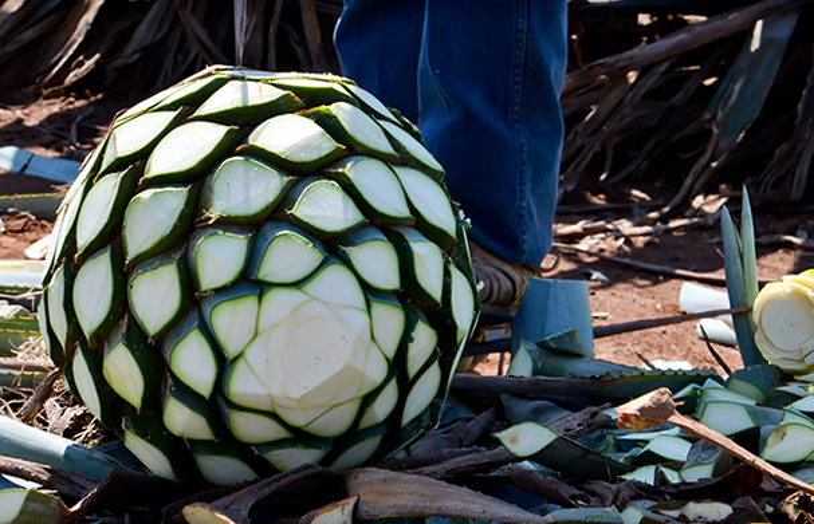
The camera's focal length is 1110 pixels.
The distance separating the cut agave leaf at x=558, y=452 and the trimmed agave core at x=258, y=276 is roughly 375mm.
The distance between the lens and the trimmed agave core at x=258, y=276 is 1116mm.
The photo places the cut agave leaf at x=558, y=452 at a depth of 1195mm.
The camera depth at the surface at x=326, y=307 is 1119mm.
The actual distance between the surface at x=203, y=440 and the surface at x=550, y=445 is close to 365mm.
The estimated distance from the surface at x=402, y=410 to the surface at x=326, y=307 is 162mm.
